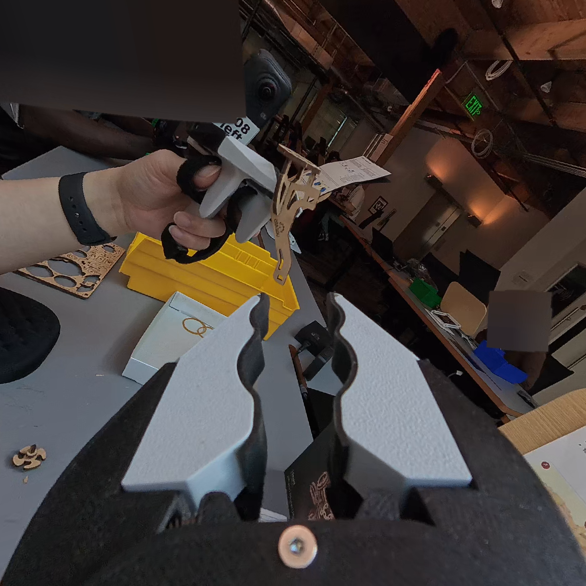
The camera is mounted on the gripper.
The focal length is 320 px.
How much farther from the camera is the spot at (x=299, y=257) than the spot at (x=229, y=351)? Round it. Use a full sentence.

The spot at (x=299, y=257) is more remote from the camera than the spot at (x=229, y=351) by 396 cm.

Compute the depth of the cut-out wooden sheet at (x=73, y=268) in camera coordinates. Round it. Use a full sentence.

The cut-out wooden sheet at (x=73, y=268) appears at a camera distance of 50 cm.

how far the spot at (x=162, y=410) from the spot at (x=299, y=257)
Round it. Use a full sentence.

The actual distance between the spot at (x=162, y=410) and the spot at (x=299, y=257) is close to 400 cm.

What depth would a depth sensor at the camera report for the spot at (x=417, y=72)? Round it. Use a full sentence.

Measured from the camera, the spot at (x=417, y=72) is 485 cm away.

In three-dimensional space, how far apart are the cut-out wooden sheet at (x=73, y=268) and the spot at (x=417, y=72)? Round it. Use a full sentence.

The distance from the cut-out wooden sheet at (x=73, y=268) to the spot at (x=417, y=72) is 571 cm.

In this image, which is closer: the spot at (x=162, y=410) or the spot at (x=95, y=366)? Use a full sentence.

Looking at the spot at (x=162, y=410) and the spot at (x=95, y=366), what sits nearer the lens is the spot at (x=162, y=410).

